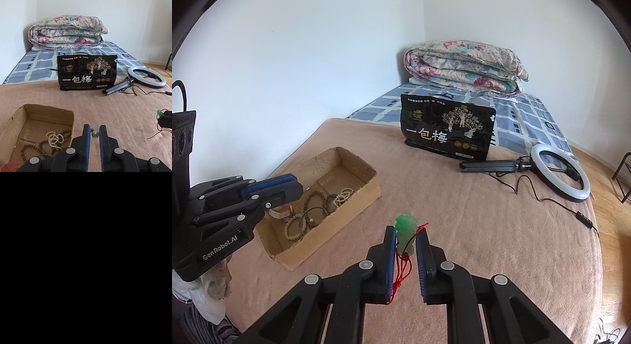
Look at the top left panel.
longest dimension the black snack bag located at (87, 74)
23.6 cm
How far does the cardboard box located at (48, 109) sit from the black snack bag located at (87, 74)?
21.5 cm
